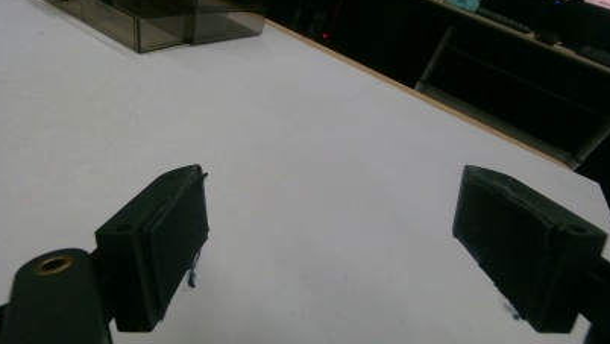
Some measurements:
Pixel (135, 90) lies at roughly 26 centimetres from the camera.
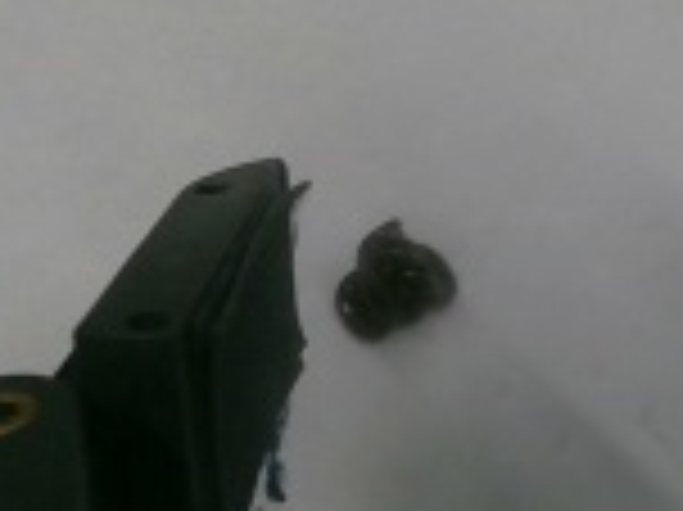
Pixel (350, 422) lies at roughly 13 centimetres from the camera.
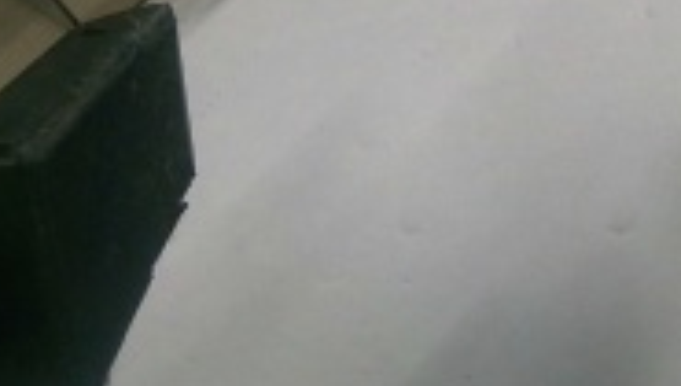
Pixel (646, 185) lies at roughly 14 centimetres from the camera.
